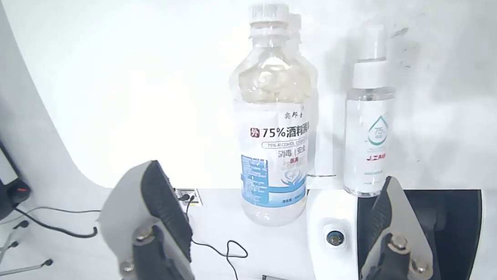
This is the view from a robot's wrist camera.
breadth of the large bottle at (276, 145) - 6.3 centimetres
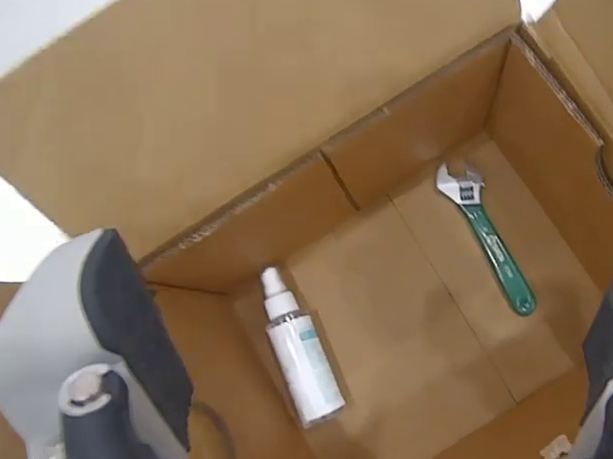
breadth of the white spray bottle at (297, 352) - 4.0 centimetres
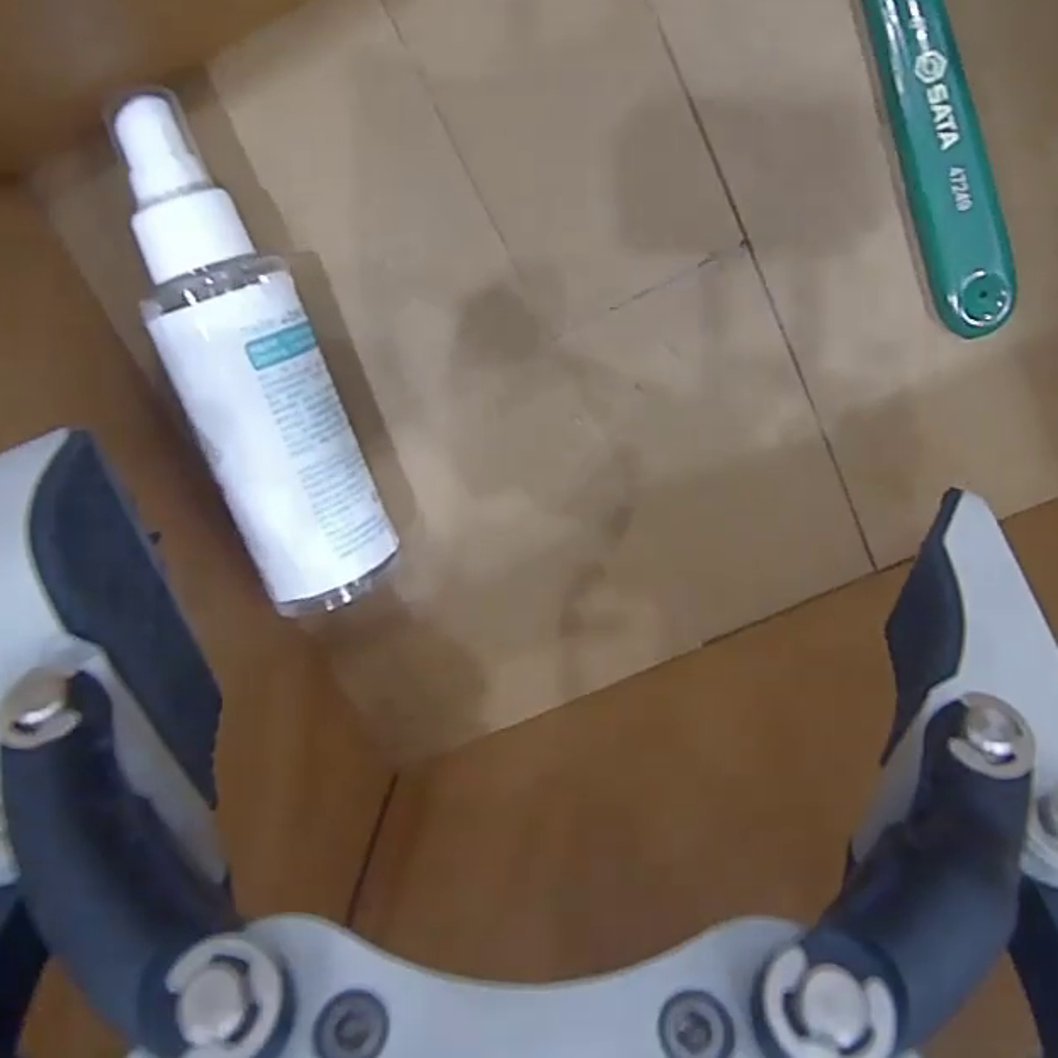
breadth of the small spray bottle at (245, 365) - 3.9 centimetres
